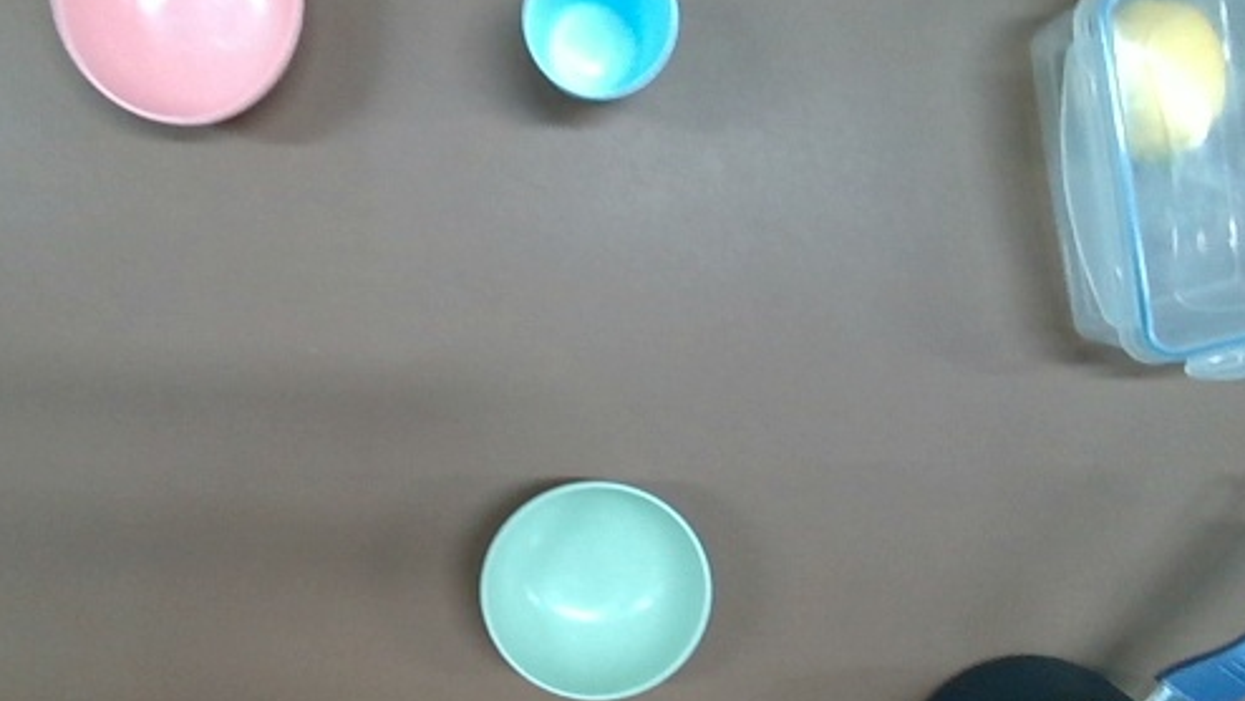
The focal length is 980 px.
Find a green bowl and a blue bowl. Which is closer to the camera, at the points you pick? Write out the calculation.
Green bowl: at (596, 578), depth ≈ 61.3 cm
Blue bowl: at (603, 3), depth ≈ 54.4 cm
Comparison: 54.4 < 61.3
Closer: blue bowl
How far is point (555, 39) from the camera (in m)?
0.550
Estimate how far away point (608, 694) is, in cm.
58.9
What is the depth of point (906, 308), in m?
0.583
